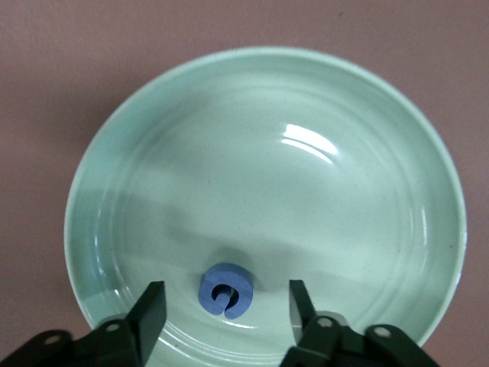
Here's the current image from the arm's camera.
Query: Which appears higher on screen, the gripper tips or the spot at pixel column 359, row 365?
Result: The gripper tips are higher in the picture.
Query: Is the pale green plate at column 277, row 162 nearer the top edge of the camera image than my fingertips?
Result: Yes.
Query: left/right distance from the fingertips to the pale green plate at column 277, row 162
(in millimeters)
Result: Roughly 27 millimeters to the right for the pale green plate at column 277, row 162.
